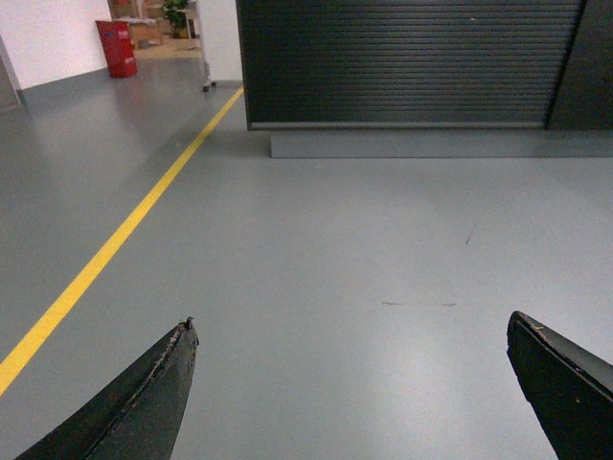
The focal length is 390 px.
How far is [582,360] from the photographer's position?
0.08 m

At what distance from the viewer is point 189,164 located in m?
1.78

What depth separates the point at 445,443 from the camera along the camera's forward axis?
2.201ft

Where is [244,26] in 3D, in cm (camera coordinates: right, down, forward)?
(-28.5, -84.0, 151.8)

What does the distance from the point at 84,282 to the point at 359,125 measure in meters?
1.24

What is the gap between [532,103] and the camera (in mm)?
1667

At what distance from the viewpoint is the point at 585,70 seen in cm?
158.7

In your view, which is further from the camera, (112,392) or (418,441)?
(418,441)

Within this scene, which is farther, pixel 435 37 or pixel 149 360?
pixel 435 37

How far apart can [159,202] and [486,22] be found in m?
1.47

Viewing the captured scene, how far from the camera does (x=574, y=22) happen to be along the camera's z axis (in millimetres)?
1516

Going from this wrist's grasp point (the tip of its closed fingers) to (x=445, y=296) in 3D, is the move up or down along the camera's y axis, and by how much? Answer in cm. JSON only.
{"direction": "down", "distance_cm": 13.4}

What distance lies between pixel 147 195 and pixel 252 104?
0.59m

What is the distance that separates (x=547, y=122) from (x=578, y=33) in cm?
35.3

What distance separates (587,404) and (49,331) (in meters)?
1.08

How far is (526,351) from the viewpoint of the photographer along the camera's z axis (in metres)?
0.09

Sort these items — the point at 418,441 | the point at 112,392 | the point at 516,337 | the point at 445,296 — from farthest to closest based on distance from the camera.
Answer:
the point at 445,296
the point at 418,441
the point at 516,337
the point at 112,392

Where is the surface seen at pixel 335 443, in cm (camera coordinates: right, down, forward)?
(3.4, 36.7, 67.2)

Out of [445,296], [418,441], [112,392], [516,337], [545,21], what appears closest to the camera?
[112,392]

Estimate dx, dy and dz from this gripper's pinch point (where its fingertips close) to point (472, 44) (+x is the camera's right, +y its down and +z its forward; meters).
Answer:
(0.630, -0.810, 1.455)

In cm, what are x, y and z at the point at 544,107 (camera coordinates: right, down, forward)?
(100.6, -56.9, 167.6)

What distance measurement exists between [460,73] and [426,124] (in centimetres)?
24.1

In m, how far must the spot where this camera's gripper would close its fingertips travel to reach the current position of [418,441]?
0.69

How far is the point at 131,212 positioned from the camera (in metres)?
1.37

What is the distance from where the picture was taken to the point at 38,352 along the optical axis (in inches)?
33.04

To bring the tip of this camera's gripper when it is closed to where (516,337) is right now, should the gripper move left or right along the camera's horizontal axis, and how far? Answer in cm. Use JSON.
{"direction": "right", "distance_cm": 4.1}

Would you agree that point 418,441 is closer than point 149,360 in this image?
No
